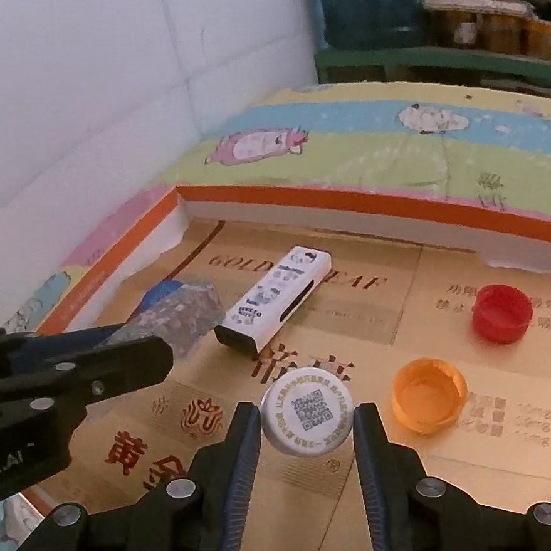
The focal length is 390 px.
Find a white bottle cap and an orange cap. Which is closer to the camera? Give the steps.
White bottle cap: at (308, 409), depth ≈ 11.8 cm
Orange cap: at (429, 389), depth ≈ 15.1 cm
Depths: 11.8 < 15.1
Closer to the camera: white bottle cap
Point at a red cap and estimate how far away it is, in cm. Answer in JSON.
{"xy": [503, 310], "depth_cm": 17.3}
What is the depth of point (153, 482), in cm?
14.9
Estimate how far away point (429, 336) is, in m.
0.179
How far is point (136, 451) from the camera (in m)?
0.160
